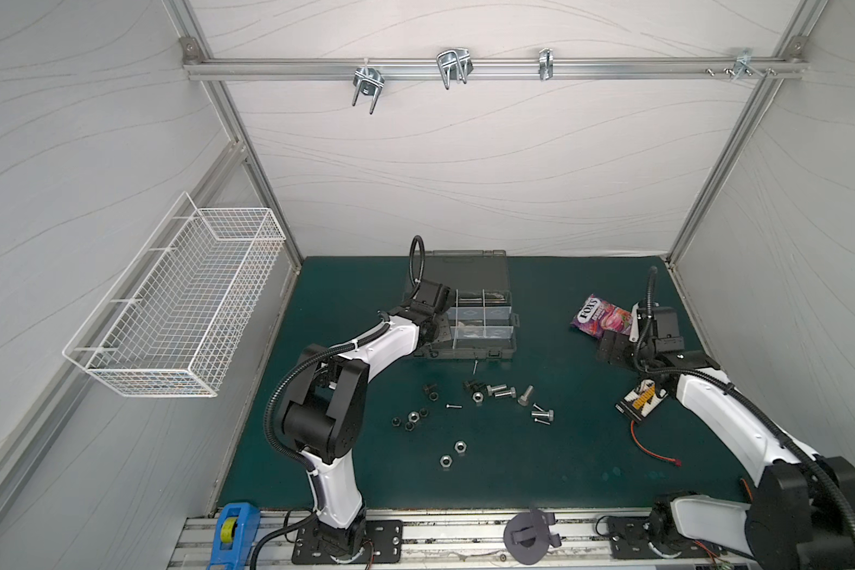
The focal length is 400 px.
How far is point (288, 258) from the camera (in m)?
1.238
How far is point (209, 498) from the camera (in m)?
0.848
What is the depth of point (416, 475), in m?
0.852
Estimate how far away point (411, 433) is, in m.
0.894
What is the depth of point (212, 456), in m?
0.860
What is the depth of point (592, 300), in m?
1.115
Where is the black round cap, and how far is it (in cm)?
(527, 537), 73.9 cm
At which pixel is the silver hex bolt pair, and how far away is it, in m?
(539, 414), 0.918 m
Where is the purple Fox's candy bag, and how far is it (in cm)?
(597, 316), 106.8 cm
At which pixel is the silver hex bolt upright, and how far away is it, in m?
(522, 400), 0.927 m
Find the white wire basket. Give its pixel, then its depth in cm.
(177, 319), 70.3 cm
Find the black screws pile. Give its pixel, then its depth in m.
(473, 384), 0.956 m
